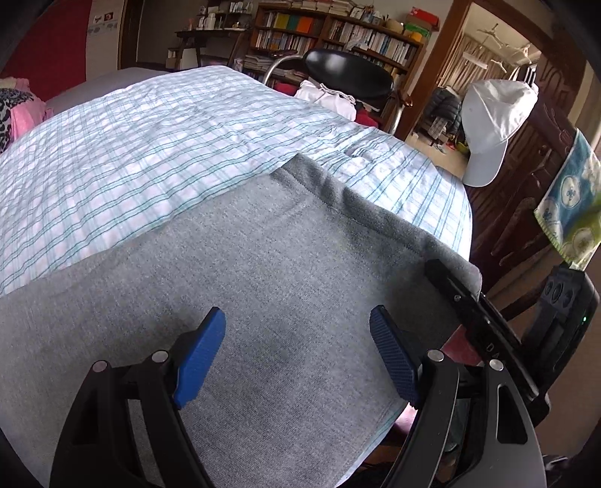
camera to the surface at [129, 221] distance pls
19.4 cm
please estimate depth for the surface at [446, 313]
16.2 cm
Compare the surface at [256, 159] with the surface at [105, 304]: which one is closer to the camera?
The surface at [105, 304]
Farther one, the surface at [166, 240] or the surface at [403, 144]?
The surface at [403, 144]
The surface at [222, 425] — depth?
10.1 cm
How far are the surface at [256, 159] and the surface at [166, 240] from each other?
18.3 cm
